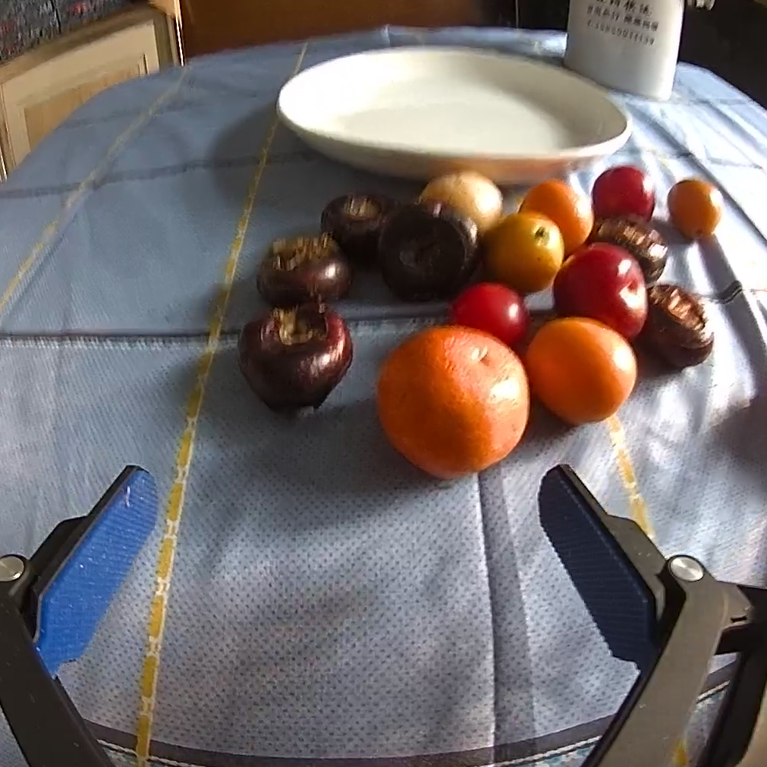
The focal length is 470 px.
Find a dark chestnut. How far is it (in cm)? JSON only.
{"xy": [297, 356], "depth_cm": 16.2}
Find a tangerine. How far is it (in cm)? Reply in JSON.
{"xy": [452, 394], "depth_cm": 12.4}
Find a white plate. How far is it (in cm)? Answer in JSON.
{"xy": [422, 113], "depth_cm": 33.7}
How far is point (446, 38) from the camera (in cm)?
54.3
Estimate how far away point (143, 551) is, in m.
0.135
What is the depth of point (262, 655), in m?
0.112
